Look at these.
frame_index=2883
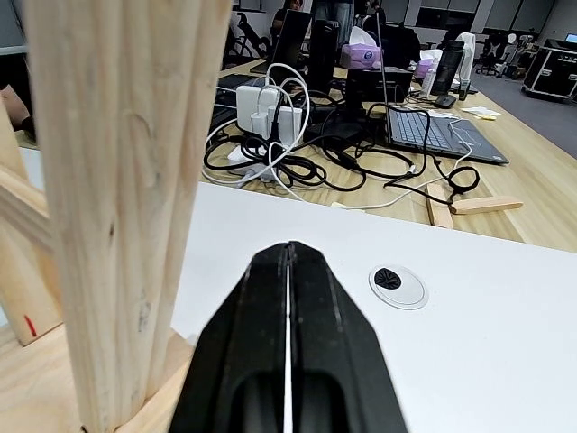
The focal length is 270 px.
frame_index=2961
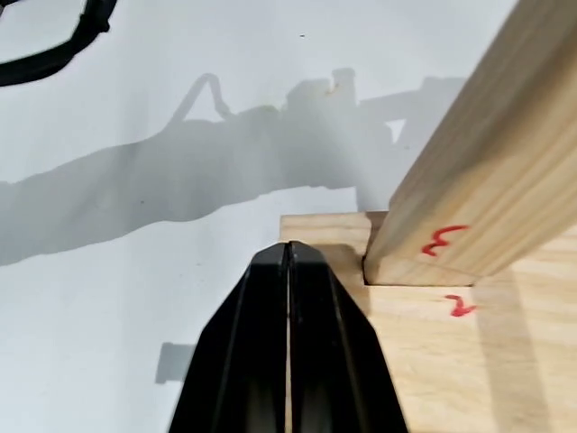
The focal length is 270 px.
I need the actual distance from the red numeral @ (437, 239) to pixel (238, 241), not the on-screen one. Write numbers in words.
ten centimetres
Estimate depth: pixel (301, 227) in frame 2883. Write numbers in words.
thirty-four centimetres
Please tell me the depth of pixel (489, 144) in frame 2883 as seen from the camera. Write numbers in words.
sixty-four centimetres
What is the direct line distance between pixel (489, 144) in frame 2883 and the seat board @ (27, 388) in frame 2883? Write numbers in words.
eighty-four centimetres
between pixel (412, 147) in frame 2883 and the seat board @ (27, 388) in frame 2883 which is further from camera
pixel (412, 147) in frame 2883
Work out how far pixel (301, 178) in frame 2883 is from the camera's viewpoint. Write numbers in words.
forty-three centimetres
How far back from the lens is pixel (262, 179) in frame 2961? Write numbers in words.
seventeen centimetres
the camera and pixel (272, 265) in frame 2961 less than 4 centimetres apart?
no
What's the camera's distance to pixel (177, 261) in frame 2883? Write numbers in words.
eleven centimetres
